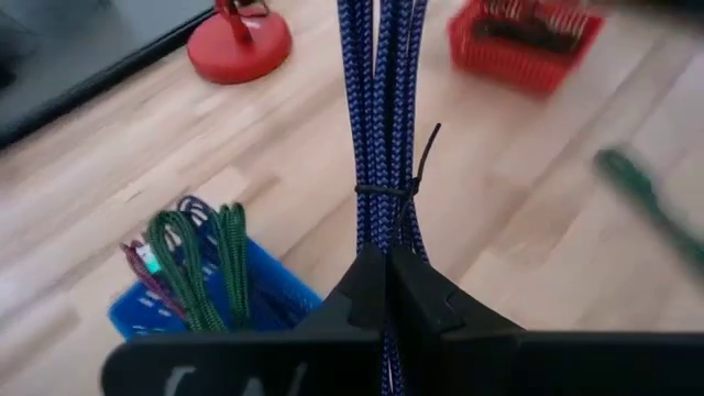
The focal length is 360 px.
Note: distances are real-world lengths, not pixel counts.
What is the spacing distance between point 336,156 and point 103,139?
12.00 inches

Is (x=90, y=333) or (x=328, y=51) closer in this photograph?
(x=90, y=333)

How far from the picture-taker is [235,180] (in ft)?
1.305

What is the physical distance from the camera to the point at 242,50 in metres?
0.469

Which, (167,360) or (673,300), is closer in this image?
(167,360)

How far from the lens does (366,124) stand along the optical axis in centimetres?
11.0

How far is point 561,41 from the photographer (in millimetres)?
385

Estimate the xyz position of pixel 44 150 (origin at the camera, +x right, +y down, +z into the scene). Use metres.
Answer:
(-0.397, -0.066, 0.450)

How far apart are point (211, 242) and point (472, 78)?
35.4 cm

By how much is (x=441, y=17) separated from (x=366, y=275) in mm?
519

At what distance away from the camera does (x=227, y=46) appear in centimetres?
47.3

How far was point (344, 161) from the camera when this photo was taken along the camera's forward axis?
1.298 ft

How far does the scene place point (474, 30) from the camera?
0.413 meters

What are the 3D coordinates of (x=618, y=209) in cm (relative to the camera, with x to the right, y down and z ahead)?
(25.2, 0.7, 33.7)

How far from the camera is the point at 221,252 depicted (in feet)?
0.900

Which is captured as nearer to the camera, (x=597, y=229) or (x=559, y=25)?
(x=597, y=229)

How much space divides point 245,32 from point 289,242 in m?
0.299
